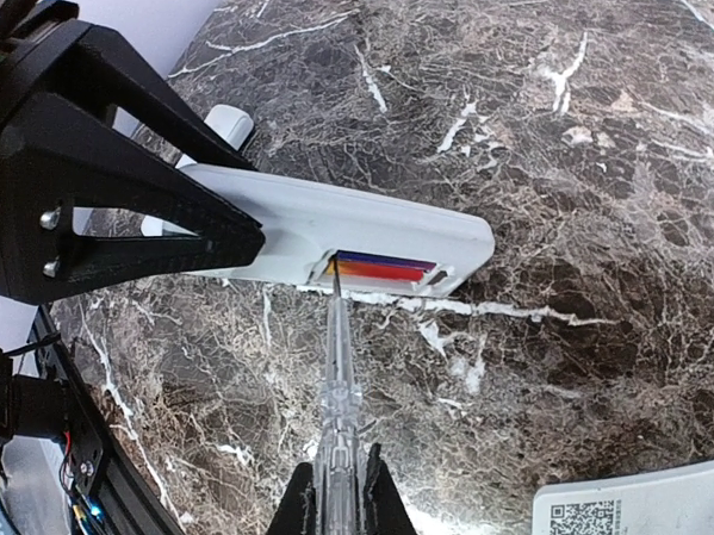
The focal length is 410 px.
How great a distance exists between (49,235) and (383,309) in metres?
0.161

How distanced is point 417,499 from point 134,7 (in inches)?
24.20

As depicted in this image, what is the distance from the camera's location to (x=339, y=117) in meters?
0.273

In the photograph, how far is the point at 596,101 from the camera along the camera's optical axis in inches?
7.35

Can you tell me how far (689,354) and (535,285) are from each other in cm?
8.1

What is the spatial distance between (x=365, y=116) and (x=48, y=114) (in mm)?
218

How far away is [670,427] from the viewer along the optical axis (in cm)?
12.9

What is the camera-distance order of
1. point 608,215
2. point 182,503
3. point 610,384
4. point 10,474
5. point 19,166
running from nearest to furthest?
point 19,166
point 610,384
point 608,215
point 182,503
point 10,474

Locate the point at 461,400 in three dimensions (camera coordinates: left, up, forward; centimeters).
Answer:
(-4.9, -6.1, 17.8)

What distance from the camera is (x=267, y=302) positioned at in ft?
0.821

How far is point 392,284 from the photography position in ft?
0.564

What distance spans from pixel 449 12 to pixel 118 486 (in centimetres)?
46.2

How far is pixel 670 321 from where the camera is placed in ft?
0.467

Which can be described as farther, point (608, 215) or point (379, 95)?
point (379, 95)

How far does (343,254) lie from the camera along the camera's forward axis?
144 millimetres

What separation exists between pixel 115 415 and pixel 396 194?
0.297 m

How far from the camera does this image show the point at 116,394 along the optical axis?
30.3 cm

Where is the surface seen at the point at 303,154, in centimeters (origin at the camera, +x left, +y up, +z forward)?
(3.7, 8.0, 27.8)

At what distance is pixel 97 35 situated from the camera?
0.091m

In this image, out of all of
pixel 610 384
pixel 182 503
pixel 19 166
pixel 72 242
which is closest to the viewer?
pixel 19 166

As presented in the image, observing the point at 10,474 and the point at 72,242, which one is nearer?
the point at 72,242

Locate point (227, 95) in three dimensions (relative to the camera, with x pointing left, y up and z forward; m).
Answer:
(0.124, 0.167, 0.358)

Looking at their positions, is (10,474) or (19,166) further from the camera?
(10,474)
